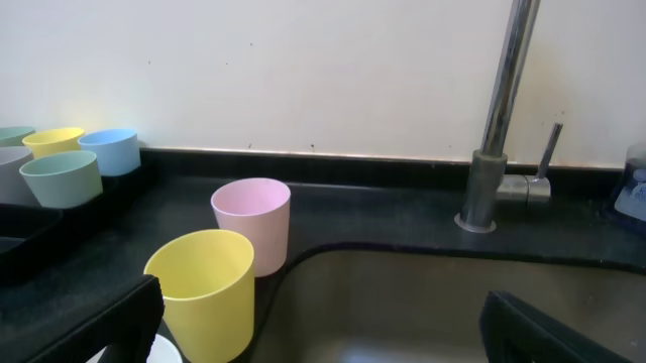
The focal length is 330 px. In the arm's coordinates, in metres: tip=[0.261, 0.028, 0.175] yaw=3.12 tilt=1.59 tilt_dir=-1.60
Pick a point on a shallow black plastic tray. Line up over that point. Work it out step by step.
Shallow black plastic tray: at (43, 232)
Spot straight below the gripper: below the picture
Gap right in the picture ≈ -0.303 m
Gap up in the picture ≈ 0.206 m
Picture right, in the arm's axes = (cos(yaw), sin(yaw)) = (cos(3.12), sin(3.12)) = (-1.000, 0.022)
Picture up, in the arm's axes = (-sin(yaw), cos(yaw)) = (-0.022, -1.000)
Move = gap right * picture right + gap up * picture up = -0.303 * (-1.000, 0.022) + 0.206 * (-0.022, -1.000) = (0.298, -0.213) m
Goal = tip + move = (0.261, 0.028) + (0.298, -0.213) = (0.559, -0.185) m
Length of the move = sqrt(0.298^2 + (-0.213)^2) = 0.366 m
Lined up before moving (within 0.02 m)? 0.366 >= 0.02, so no
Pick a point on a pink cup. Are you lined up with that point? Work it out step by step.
Pink cup: at (249, 202)
Spot straight below the gripper: below the picture
Gap right in the picture ≈ -0.085 m
Gap up in the picture ≈ 0.230 m
Picture right, in the arm's axes = (cos(yaw), sin(yaw)) = (cos(3.12), sin(3.12)) = (-1.000, 0.022)
Picture up, in the arm's axes = (-sin(yaw), cos(yaw)) = (-0.022, -1.000)
Move = gap right * picture right + gap up * picture up = -0.085 * (-1.000, 0.022) + 0.230 * (-0.022, -1.000) = (0.080, -0.232) m
Goal = tip + move = (0.261, 0.028) + (0.080, -0.232) = (0.341, -0.204) m
Length of the move = sqrt(0.080^2 + (-0.232)^2) = 0.245 m
Lined up (within 0.02 m)? 0.245 >= 0.02, so no
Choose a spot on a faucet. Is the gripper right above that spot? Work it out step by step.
Faucet: at (492, 187)
Spot straight below the gripper: below the picture
Gap right in the picture ≈ 0.185 m
Gap up in the picture ≈ 0.261 m
Picture right, in the arm's axes = (cos(yaw), sin(yaw)) = (cos(3.12), sin(3.12)) = (-1.000, 0.022)
Picture up, in the arm's axes = (-sin(yaw), cos(yaw)) = (-0.022, -1.000)
Move = gap right * picture right + gap up * picture up = 0.185 * (-1.000, 0.022) + 0.261 * (-0.022, -1.000) = (-0.191, -0.257) m
Goal = tip + move = (0.261, 0.028) + (-0.191, -0.257) = (0.070, -0.229) m
Length of the move = sqrt((-0.191)^2 + (-0.257)^2) = 0.320 m
Lined up (within 0.02 m)? 0.320 >= 0.02, so no
